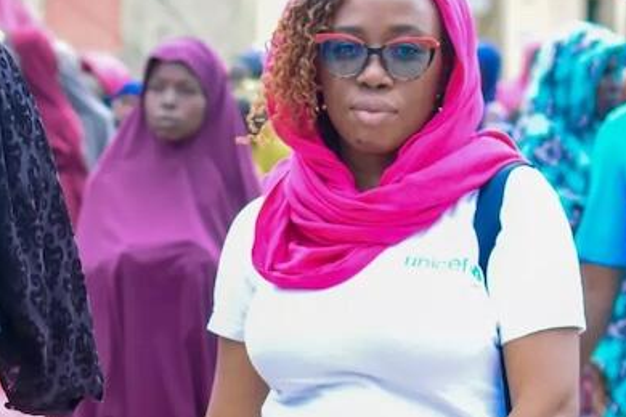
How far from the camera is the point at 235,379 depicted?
322cm

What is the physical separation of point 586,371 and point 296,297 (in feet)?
13.2

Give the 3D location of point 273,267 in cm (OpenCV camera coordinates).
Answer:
(-7, 10, 307)

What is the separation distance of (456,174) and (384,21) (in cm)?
30

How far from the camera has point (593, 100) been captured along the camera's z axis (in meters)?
6.91

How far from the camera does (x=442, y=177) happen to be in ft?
9.79

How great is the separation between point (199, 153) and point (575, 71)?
1.55 m

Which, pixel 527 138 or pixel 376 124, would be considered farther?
pixel 527 138

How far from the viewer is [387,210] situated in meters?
2.97

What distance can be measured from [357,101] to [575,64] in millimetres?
3936

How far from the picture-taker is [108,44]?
74.0 feet

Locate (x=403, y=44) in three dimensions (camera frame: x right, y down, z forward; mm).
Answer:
(150, -273, 3076)

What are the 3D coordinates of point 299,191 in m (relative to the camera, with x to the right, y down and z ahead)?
(-0.02, -0.03, 3.13)

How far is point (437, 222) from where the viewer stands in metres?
3.00

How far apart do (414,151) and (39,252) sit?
64 cm

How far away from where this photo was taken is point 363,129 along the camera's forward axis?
3.09 meters

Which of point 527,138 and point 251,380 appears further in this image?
point 527,138

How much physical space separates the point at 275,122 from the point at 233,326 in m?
0.37

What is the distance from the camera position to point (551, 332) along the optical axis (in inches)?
115

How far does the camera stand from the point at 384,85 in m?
3.08
